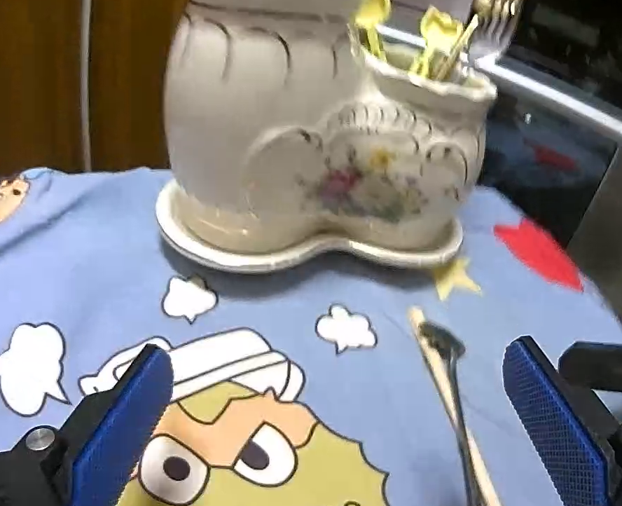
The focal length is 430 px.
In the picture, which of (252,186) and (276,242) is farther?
(276,242)

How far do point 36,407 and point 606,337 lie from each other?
324mm

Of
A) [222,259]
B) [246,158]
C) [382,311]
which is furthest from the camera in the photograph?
[382,311]

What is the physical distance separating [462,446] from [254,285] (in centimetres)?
13.2

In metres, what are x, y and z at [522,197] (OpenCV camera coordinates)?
(0.252, -0.065, 0.469)

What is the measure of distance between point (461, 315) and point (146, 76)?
2.061 feet

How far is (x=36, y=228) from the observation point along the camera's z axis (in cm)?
21.2

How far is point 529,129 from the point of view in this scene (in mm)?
418

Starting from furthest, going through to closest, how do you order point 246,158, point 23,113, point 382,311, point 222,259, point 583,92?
1. point 23,113
2. point 583,92
3. point 382,311
4. point 222,259
5. point 246,158

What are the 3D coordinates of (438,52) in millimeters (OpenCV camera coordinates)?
(75, -119, 229)

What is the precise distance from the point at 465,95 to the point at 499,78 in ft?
0.674

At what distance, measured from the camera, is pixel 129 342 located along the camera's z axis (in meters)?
0.182

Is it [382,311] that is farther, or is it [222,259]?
[382,311]

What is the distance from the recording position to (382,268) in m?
0.256

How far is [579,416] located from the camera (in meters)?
0.074

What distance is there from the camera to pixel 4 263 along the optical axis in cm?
18.8

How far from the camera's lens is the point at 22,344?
16.0cm

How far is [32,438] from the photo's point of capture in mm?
69

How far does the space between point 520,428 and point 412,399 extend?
0.186 feet

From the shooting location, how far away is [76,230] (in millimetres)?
221

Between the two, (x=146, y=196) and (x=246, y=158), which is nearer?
(x=246, y=158)

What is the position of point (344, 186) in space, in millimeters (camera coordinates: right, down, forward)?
(16, -32, 204)

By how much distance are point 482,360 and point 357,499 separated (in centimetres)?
10.5
